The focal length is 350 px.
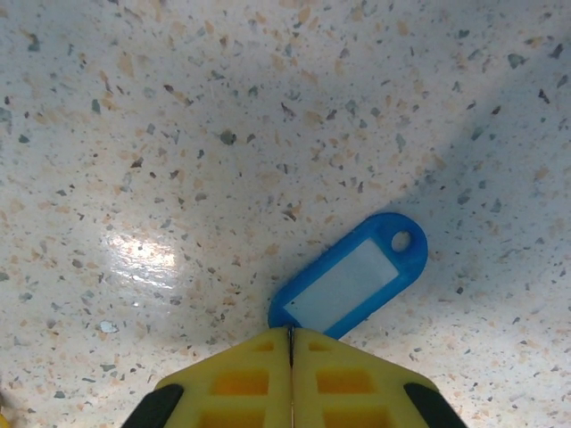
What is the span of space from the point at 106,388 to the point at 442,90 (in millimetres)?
123

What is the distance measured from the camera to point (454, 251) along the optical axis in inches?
3.77

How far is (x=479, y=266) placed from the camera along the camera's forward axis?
98 millimetres

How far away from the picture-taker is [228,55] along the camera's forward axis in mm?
78

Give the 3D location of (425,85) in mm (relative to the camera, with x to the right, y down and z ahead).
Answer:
(33, -32, 83)

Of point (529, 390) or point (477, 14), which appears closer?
point (477, 14)

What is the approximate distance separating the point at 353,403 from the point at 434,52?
0.252ft

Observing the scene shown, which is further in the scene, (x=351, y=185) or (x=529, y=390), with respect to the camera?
(x=529, y=390)

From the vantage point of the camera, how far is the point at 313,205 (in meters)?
0.090

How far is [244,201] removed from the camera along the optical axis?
88mm

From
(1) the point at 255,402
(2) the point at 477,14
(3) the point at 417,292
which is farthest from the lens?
(3) the point at 417,292

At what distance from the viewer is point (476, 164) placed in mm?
89

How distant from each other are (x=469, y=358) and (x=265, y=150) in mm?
89

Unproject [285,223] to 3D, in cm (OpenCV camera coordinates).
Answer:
(0.0, 0.1, 9.1)

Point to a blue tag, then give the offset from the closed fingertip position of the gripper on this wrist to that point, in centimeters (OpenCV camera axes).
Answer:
[352,283], offset (1.7, -1.6, 0.3)

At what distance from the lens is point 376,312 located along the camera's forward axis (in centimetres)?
10.0

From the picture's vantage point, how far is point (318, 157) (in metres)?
0.086
